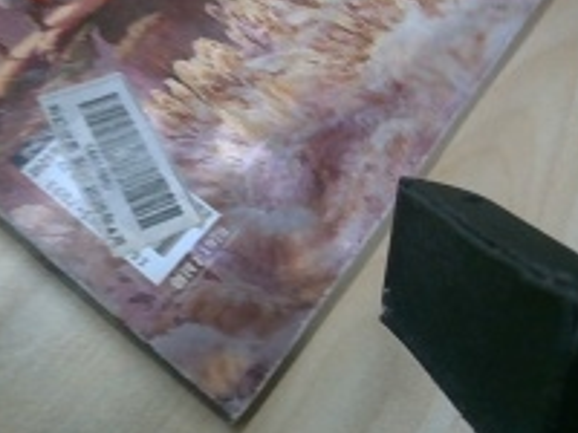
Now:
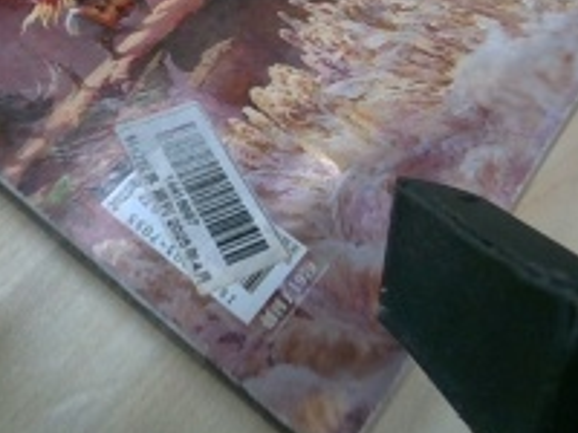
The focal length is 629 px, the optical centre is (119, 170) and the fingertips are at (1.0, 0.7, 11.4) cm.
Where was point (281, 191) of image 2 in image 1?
[198, 160]
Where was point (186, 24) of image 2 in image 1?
out of view
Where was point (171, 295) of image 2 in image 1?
[86, 258]
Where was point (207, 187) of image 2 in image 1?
[126, 156]
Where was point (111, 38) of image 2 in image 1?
[40, 11]
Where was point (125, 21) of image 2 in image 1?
out of view
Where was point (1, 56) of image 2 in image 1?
out of view
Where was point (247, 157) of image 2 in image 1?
[167, 127]
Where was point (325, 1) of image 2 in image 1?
out of view
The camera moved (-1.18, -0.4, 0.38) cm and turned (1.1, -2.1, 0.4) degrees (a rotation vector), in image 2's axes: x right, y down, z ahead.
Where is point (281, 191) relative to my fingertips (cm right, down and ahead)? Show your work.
Match in image 1: (198, 160)
Lens distortion: small
Without the rotation = (198, 160) rotated by (-1.1, 2.1, -0.4) degrees = (221, 171)
Disparity in x = 221 - 281 = -60 px
Pixels from centre = 221 - 119 = 102 px
Depth = (focal length * move right - pixels from centre * move ahead) / disparity = (629 * (-1.18) - 102 * 0.38) / (-60) = (-742.22 - 38.76) / (-60) = -780.98 / (-60) = 13.0 cm
Right of the camera = (x - centre x) * depth / focal length = (281 - 119) * 13.0 / 629 = 3.3 cm
Down from the camera = (y - centre y) * depth / focal length = (191 - 170) * 13.0 / 629 = 0.4 cm
From the fingertips = (right, down, depth) - fingertips = (3.3, 0.4, 13.0) - (1.0, 0.7, 11.4) = (2.3, -0.3, 1.6) cm
Between the fingers? no
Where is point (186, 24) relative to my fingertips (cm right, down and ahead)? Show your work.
Match in image 1: out of view, so can't triangulate
Depth ≈ 15.1 cm
Right of the camera = (x - centre x) * depth / focal length = (186 - 119) * 15.1 / 629 = 1.6 cm
Down from the camera = (y - centre y) * depth / focal length = (24 - 170) * 15.1 / 629 = -3.5 cm
From the fingertips = (right, down, depth) - fingertips = (1.6, -3.5, 15.1) - (1.0, 0.7, 11.4) = (0.6, -4.2, 3.7) cm
Between the fingers? no
